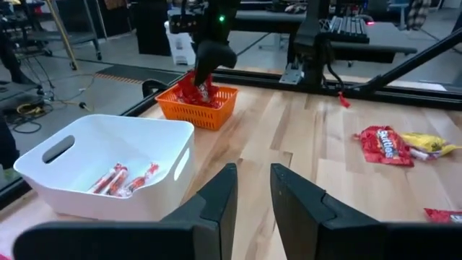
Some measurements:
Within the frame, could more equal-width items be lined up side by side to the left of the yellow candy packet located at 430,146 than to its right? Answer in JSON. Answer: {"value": "yes"}
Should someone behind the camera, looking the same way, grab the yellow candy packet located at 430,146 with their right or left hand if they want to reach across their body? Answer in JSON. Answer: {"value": "left"}
